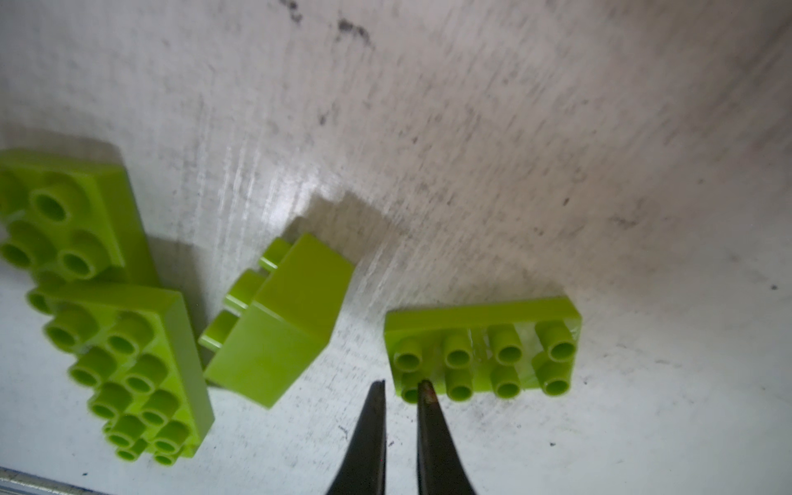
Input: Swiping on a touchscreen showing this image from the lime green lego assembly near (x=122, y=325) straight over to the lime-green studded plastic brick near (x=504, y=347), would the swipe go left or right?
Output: right
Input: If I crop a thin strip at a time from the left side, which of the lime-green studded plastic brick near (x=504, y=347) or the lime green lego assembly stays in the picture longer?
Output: the lime-green studded plastic brick
